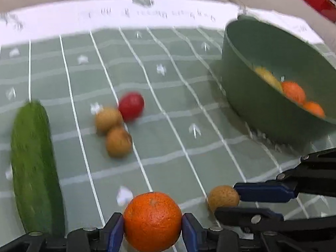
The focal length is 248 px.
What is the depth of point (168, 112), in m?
0.269
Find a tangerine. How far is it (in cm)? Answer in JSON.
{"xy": [152, 226], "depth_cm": 14.0}
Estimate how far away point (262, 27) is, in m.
0.302
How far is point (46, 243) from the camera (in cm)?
9.1
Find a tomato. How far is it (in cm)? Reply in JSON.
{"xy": [131, 106], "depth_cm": 23.9}
